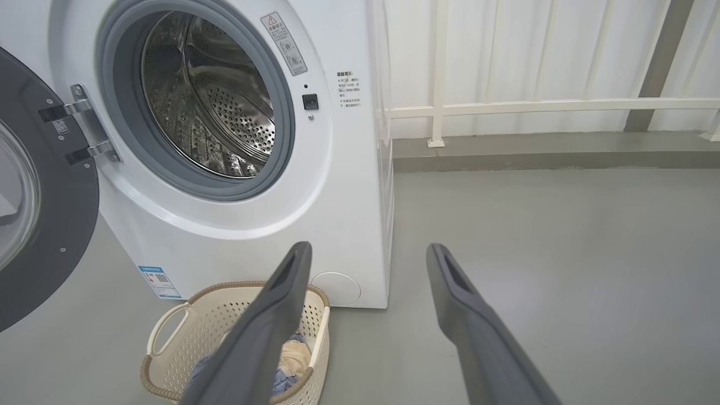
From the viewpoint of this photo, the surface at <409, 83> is 52.2 inches away.
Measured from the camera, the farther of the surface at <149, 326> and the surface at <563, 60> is the surface at <563, 60>.
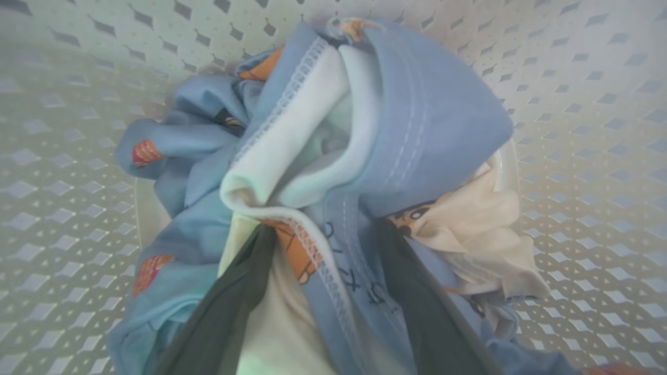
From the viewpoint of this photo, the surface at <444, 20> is 4.9 inches away.
